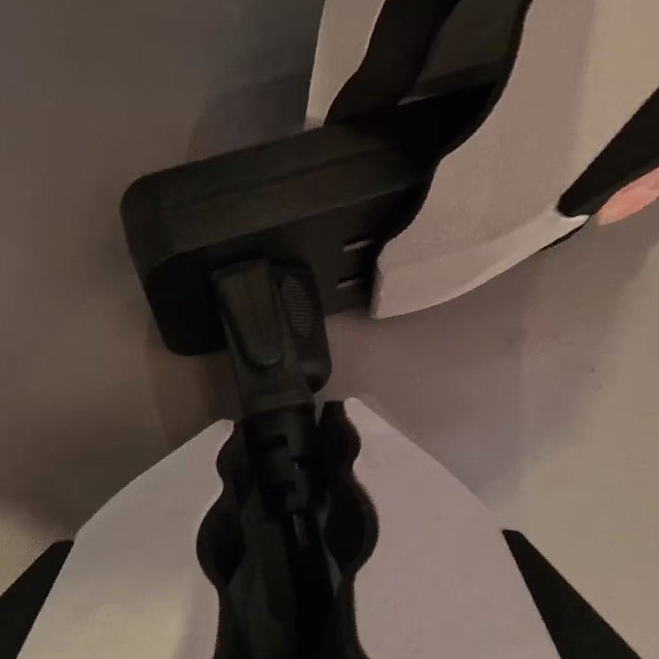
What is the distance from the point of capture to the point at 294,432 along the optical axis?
12.2 centimetres

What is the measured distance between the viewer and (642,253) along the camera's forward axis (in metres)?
0.185

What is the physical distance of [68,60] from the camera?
207 millimetres

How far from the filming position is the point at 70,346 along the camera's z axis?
6.26 inches

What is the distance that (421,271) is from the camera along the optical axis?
0.459 ft

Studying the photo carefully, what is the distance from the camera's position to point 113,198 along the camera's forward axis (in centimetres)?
18.3

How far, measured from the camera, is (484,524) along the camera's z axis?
95 millimetres

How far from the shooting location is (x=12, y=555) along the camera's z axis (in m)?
0.131

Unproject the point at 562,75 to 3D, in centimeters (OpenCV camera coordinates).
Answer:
(3.7, -3.9, 11.4)

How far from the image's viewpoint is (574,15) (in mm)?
112

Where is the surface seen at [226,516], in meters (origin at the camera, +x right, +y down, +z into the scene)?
(-0.018, 0.034, 0.101)
